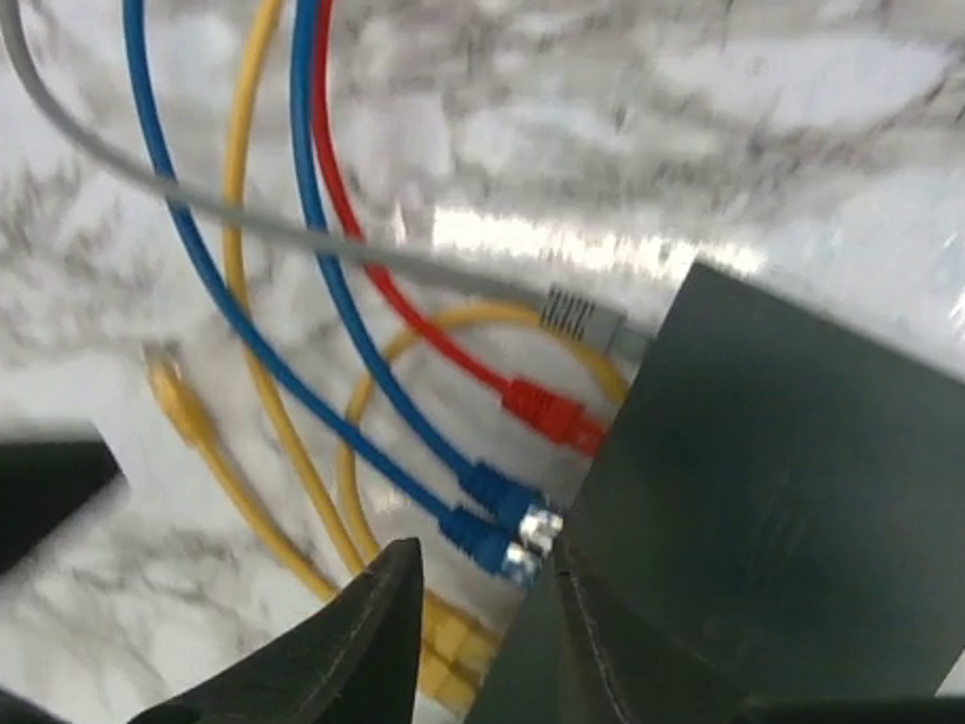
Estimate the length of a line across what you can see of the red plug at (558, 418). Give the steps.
Real size ≈ 3.2 cm
Opposite edges: (502, 393), (602, 438)
Apparent size = √((602 − 502)² + (438 − 393)²) = 110 px
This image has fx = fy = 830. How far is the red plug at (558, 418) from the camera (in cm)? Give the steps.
Distance from the camera = focal length × real size / apparent size = 830 × 3.2 / 110 = 24.1 cm
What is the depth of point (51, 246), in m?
0.34
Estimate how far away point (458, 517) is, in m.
0.24
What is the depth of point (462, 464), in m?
0.25
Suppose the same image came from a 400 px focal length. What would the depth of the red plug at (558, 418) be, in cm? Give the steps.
Distance from the camera = focal length × real size / apparent size = 400 × 3.2 / 110 = 11.6 cm
